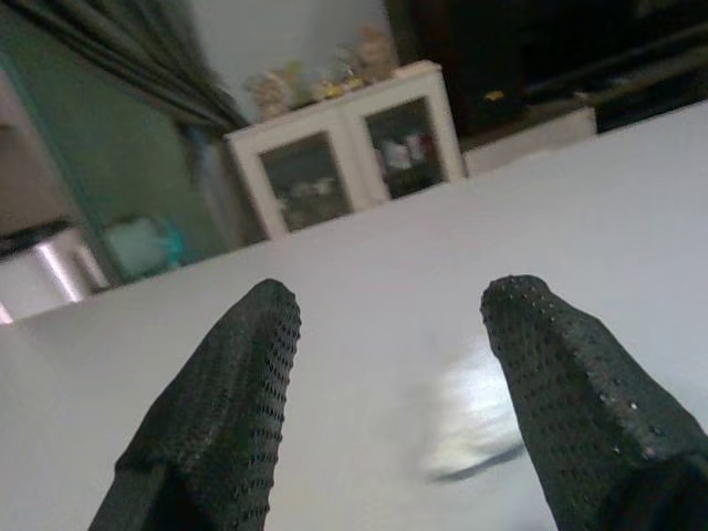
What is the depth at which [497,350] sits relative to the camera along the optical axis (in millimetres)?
100

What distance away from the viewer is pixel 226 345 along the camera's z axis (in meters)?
0.073

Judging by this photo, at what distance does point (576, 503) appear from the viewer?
68 millimetres

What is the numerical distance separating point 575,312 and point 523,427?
0.084 ft

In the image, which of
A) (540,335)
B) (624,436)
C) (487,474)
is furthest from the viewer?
(487,474)

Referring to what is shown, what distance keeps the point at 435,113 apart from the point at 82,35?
36.82 inches

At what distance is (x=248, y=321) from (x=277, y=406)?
0.059ft

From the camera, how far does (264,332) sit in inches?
3.17

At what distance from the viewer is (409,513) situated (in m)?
0.197

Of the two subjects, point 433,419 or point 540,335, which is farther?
point 433,419

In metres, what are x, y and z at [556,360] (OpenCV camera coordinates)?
(0.033, 0.016, 0.074)

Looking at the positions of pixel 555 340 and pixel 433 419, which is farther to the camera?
pixel 433 419

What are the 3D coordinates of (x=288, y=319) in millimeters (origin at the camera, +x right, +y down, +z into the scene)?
(-15, 12, 96)

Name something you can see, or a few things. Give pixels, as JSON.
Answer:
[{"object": "white glass-door cabinet", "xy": [354, 154]}]

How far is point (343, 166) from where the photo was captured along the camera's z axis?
120.6 centimetres

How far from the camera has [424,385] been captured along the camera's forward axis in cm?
26.7

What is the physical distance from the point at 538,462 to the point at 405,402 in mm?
184

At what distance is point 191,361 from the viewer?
7.2cm
